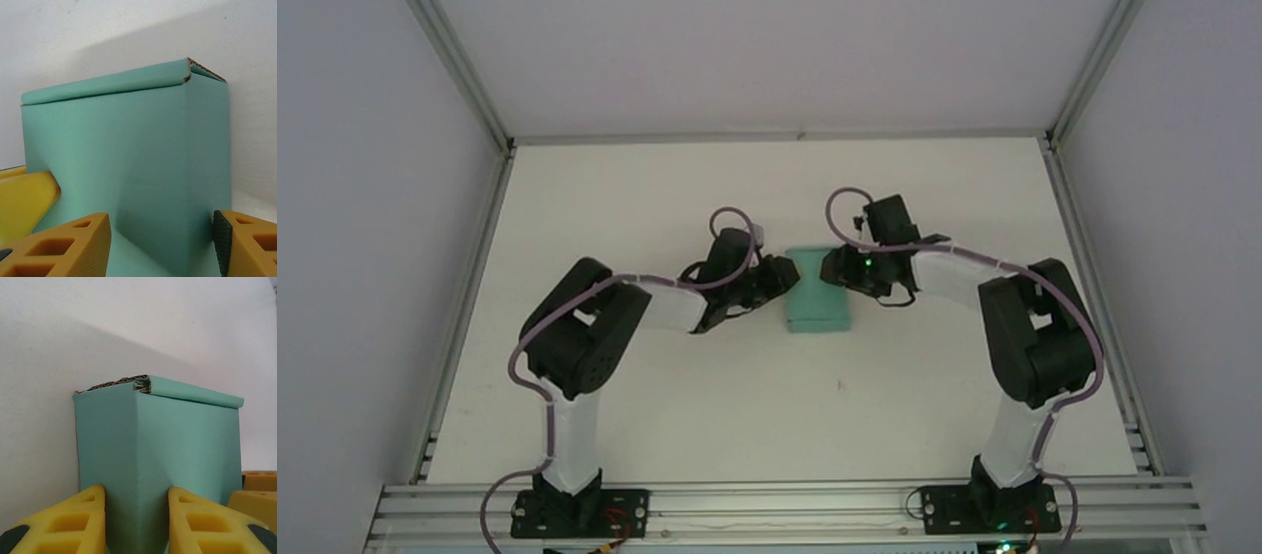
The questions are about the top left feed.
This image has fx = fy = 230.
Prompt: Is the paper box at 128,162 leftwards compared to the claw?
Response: yes

